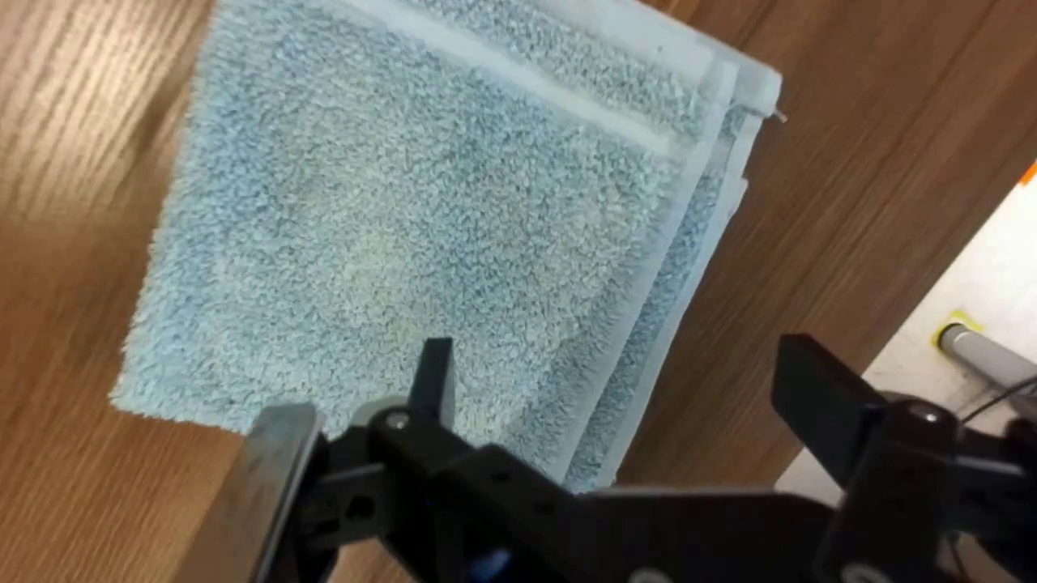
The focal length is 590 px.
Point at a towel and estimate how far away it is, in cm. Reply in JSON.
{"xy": [454, 210], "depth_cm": 20.0}
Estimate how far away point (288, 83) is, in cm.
17.5
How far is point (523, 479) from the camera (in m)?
0.09
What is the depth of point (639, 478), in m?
0.27
